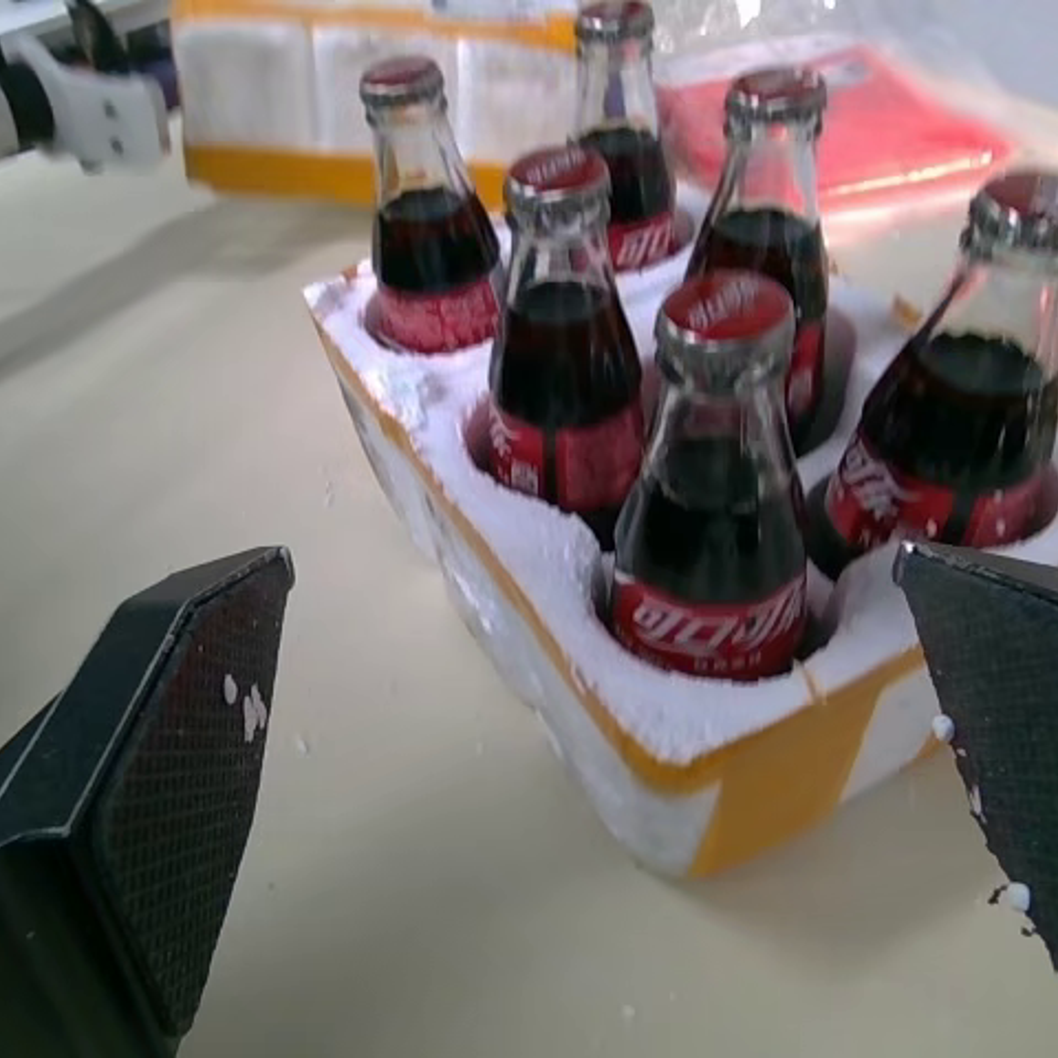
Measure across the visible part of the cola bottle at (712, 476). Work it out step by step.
Real size ≈ 3.5 cm
Endpoints: (640, 476), (796, 476)
Size in pixels = 796 - 640 = 156 px
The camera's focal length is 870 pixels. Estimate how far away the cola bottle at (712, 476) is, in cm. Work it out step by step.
Distance from the camera = focal length · real size / size in pixels = 870 · 3.5 / 156 = 19.5 cm
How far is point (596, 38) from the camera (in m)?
0.314
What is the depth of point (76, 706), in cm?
6.6
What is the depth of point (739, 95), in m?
0.249
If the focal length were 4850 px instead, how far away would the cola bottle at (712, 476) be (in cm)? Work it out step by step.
Distance from the camera = focal length · real size / size in pixels = 4850 · 3.5 / 156 = 108.8 cm
